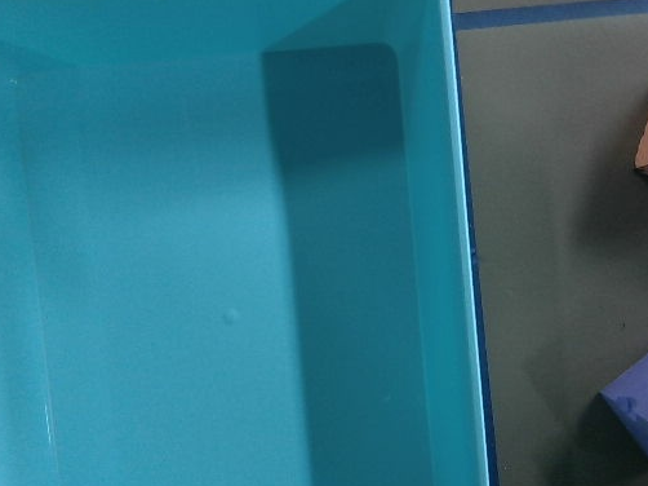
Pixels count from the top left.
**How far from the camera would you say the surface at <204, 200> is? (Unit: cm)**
35 centimeters

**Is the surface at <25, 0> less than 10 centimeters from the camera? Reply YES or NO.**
NO

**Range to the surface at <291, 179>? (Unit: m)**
0.35 meters

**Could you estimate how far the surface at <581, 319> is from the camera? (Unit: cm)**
35 centimeters

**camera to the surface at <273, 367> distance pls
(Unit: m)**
0.35 meters

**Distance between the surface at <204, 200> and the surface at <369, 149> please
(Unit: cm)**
10 centimeters

